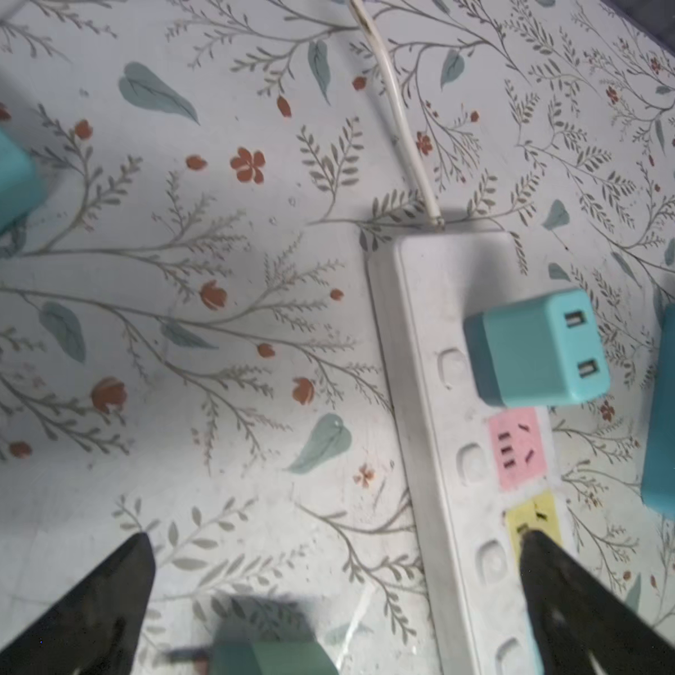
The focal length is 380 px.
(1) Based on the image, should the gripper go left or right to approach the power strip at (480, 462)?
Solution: right
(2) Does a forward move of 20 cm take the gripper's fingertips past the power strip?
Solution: Yes.
